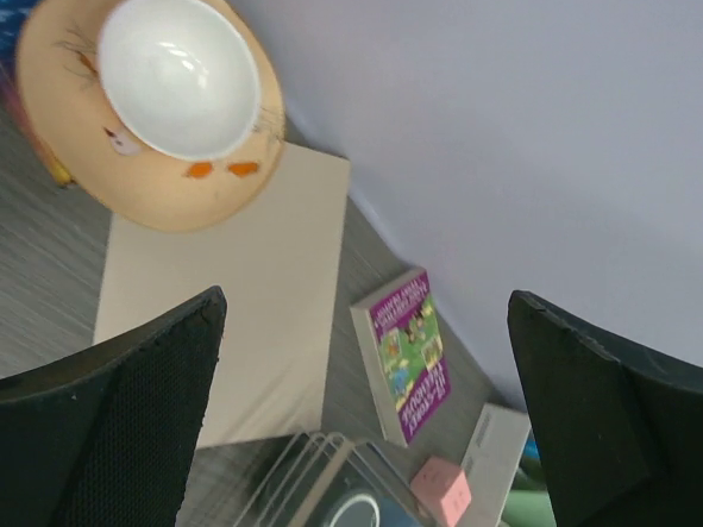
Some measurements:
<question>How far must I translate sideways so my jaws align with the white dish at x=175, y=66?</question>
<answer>0.143 m to the left</answer>
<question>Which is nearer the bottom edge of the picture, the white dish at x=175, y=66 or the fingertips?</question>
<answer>the fingertips</answer>
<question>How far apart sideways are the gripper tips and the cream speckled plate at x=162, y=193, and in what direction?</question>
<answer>0.171 m to the left</answer>
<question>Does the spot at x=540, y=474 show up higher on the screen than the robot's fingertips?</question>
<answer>no</answer>
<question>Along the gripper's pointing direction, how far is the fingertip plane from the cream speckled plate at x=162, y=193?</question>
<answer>0.190 m</answer>
